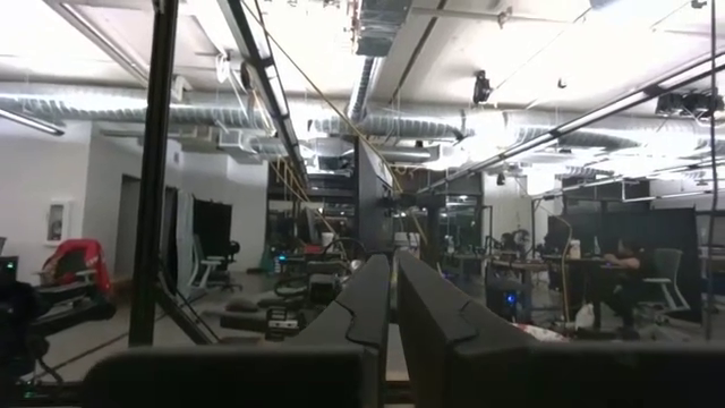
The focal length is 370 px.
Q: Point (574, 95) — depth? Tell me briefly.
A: 4.27 m or so.
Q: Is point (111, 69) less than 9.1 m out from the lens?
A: Yes
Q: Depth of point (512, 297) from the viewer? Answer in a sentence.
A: It's 5.02 m away.
